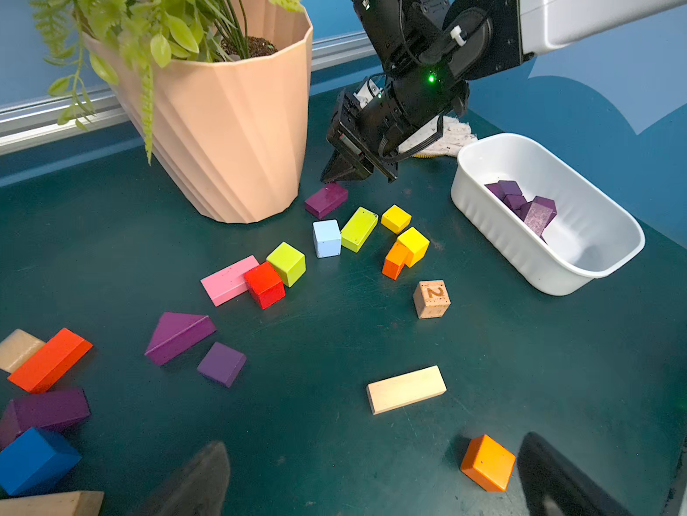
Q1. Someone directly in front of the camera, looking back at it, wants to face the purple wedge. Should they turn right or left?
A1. right

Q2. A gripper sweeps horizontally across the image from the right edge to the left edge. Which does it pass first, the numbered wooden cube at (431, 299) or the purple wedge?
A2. the numbered wooden cube

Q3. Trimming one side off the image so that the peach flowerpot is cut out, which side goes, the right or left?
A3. left

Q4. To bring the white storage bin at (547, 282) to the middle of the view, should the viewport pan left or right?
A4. right

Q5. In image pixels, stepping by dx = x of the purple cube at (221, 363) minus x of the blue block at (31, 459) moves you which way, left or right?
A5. right

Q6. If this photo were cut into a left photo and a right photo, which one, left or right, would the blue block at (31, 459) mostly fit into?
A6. left

